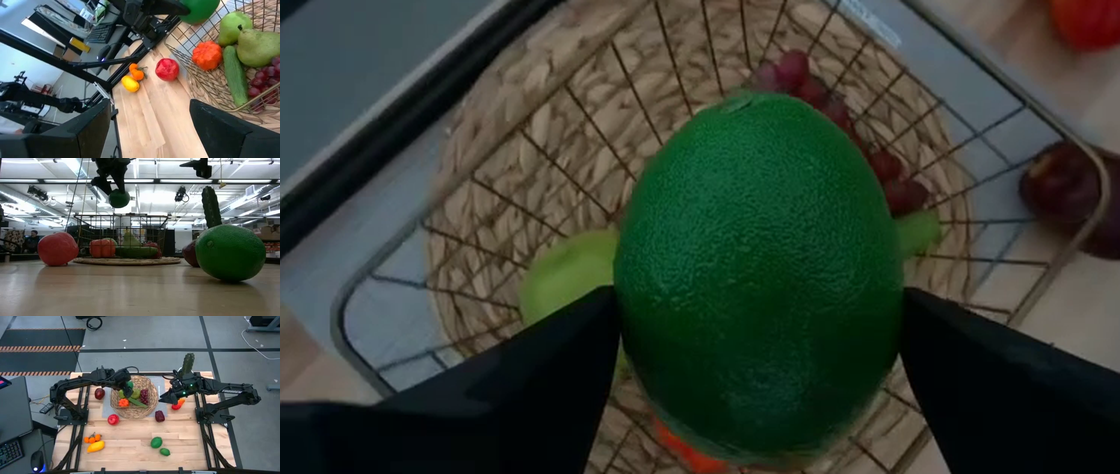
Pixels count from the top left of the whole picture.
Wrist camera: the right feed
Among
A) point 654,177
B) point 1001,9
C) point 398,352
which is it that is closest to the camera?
point 654,177

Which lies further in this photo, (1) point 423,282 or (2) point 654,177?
(1) point 423,282

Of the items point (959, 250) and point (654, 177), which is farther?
point (959, 250)

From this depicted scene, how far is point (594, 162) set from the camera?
13.40 inches

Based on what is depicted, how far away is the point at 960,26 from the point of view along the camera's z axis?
0.366 metres

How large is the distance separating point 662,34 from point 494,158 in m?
0.146

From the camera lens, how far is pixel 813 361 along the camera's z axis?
8.8 cm

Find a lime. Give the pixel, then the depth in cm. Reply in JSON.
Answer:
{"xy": [760, 272], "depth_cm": 8.7}

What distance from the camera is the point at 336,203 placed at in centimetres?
33.7

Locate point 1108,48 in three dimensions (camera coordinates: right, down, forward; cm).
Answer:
(29.8, -13.8, 33.8)

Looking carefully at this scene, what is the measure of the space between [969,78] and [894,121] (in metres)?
0.077

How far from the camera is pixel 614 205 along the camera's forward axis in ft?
1.103

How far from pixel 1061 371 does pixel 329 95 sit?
1.439 ft

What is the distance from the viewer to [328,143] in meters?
0.341

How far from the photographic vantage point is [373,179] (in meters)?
0.344

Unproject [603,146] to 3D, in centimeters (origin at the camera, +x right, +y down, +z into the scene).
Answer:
(-6.6, -6.3, 34.2)

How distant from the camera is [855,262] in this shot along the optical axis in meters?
0.090

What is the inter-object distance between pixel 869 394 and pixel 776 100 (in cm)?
6.2
